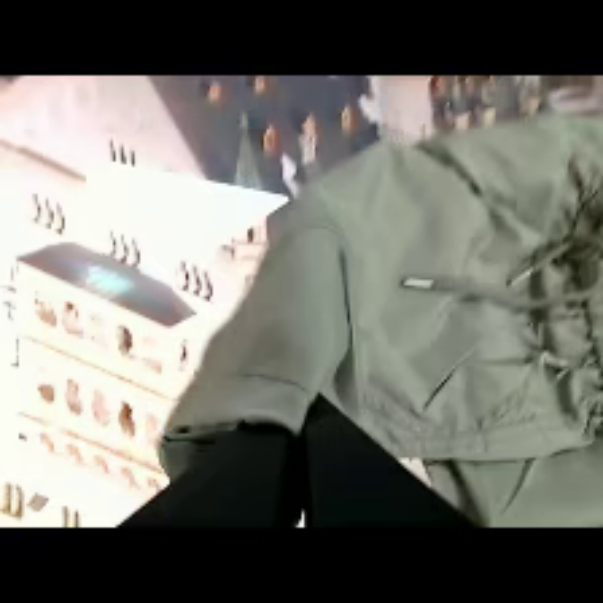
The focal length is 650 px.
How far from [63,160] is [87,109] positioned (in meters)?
0.036

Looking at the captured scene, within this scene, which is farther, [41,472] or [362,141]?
[362,141]

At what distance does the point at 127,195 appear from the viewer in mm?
345

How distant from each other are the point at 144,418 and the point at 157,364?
28 millimetres

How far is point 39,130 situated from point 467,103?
0.967 ft

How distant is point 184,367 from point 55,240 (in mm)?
91

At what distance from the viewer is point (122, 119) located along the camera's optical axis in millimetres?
357

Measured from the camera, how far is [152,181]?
1.157ft

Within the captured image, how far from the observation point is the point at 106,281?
331 millimetres

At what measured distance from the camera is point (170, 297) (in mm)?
344

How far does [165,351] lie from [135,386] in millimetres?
24

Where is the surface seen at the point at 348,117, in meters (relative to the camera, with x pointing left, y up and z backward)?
(-0.043, 0.125, -0.415)

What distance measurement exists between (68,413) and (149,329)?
0.058 metres

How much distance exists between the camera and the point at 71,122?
344 mm

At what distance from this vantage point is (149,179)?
35.2cm

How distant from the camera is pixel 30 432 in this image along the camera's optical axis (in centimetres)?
30.1

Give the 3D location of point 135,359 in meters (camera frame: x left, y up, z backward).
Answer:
(0.074, -0.024, -0.331)

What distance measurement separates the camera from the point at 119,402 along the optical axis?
32.3 centimetres

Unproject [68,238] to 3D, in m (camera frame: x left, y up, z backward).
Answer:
(0.107, 0.037, -0.327)
